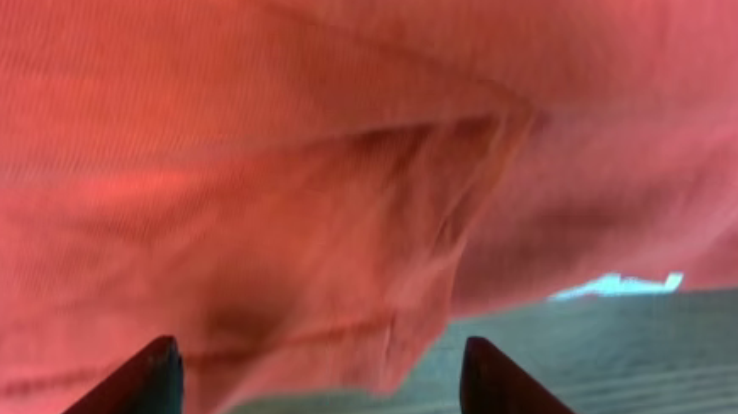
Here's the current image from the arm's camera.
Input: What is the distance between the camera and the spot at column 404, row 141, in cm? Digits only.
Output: 12.6
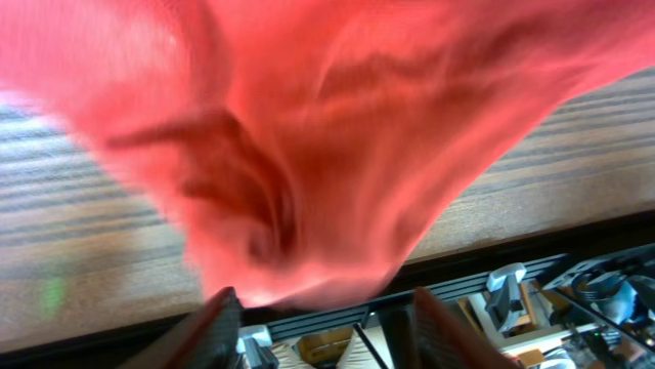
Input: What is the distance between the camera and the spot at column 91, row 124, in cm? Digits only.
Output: 9.8
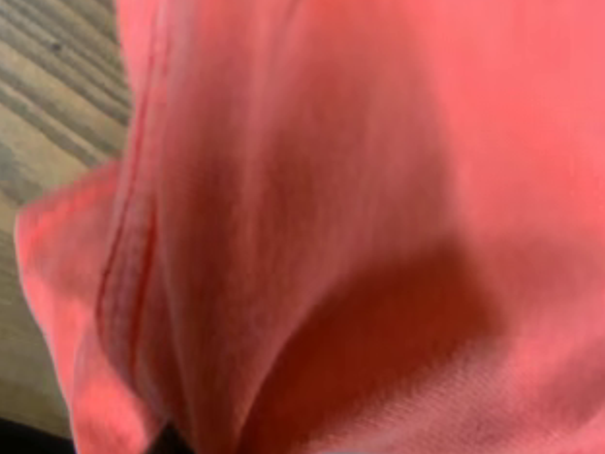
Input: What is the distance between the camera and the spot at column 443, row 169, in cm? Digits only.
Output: 20.9
